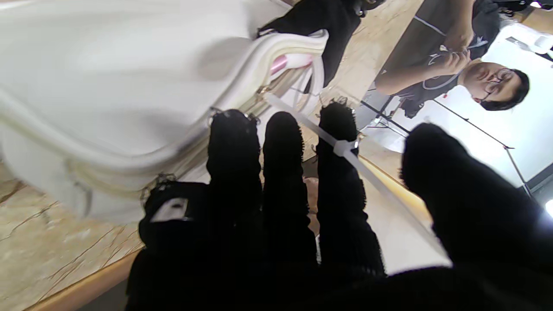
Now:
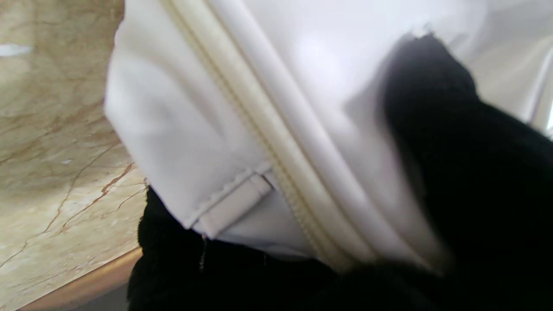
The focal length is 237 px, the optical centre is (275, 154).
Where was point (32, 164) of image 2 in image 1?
out of view
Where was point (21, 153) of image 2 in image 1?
out of view
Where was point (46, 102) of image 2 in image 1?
out of view
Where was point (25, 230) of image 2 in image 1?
out of view
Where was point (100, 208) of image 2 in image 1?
out of view
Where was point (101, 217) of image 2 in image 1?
out of view
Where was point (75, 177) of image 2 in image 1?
out of view
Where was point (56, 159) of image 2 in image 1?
out of view
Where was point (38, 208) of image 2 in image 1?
out of view
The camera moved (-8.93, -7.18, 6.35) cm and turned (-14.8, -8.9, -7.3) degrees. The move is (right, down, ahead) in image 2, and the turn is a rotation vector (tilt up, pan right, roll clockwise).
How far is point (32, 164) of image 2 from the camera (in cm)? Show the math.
Match in image 1: out of view, so can't triangulate
Depth by eye ≈ 13.3 cm
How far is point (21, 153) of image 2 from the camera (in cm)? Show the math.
Match in image 1: out of view, so can't triangulate
Depth by eye ≈ 12.4 cm
